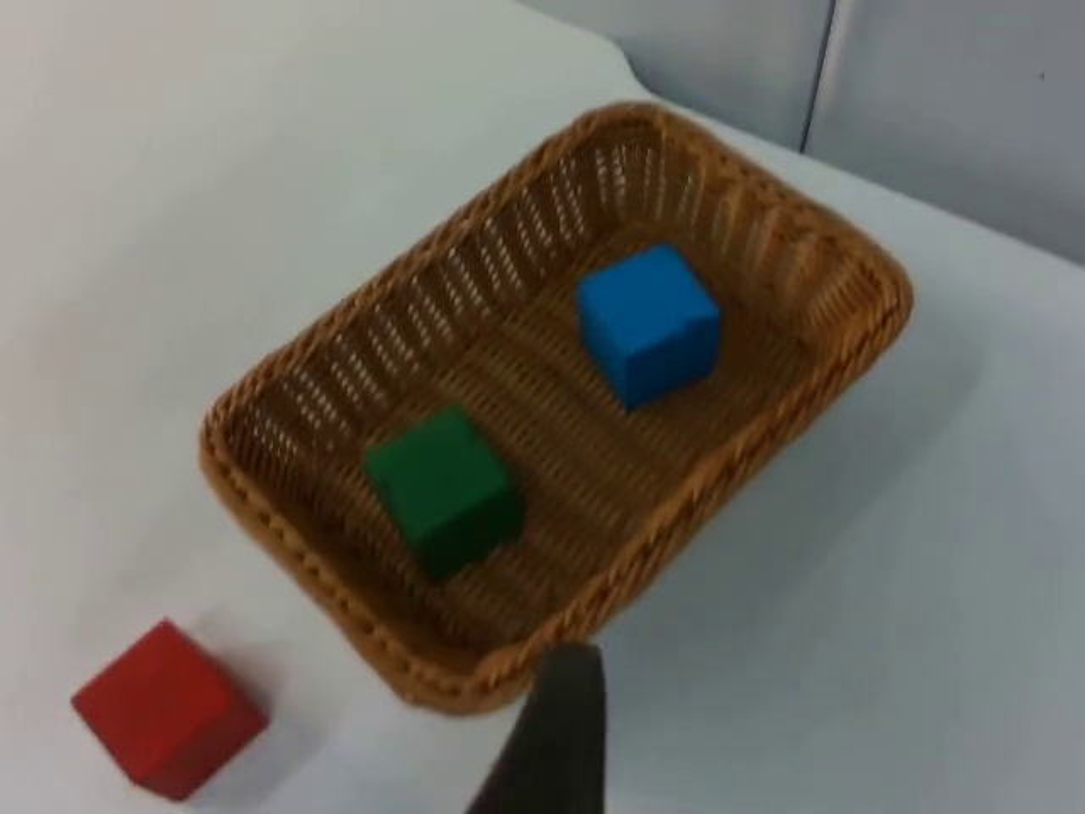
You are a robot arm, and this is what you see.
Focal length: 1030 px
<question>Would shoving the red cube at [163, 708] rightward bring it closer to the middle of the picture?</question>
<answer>yes</answer>
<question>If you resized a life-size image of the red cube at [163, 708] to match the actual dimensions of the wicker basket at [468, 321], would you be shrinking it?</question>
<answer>no</answer>
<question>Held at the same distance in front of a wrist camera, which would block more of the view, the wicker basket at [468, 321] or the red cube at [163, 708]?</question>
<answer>the wicker basket</answer>
